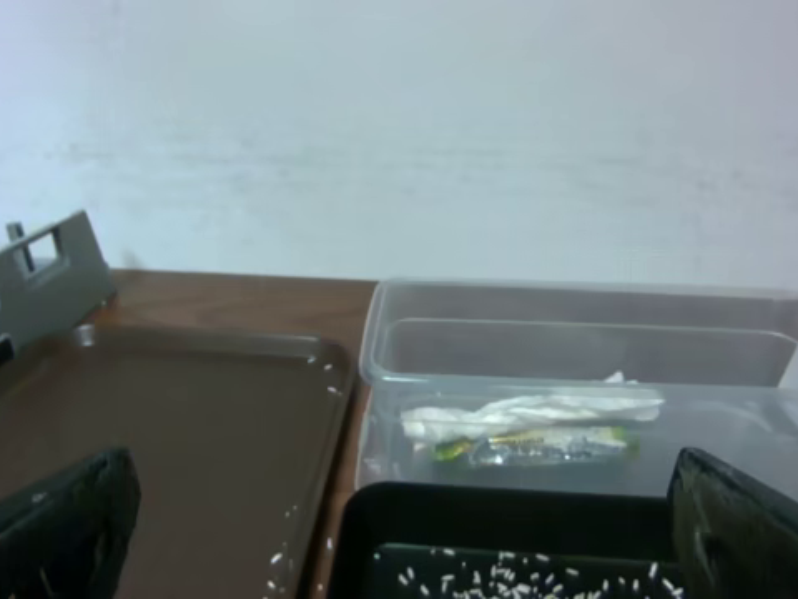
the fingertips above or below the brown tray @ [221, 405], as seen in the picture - below
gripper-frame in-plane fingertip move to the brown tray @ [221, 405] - left: 0.139m, down: 0.182m
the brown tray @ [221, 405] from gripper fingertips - 0.360m
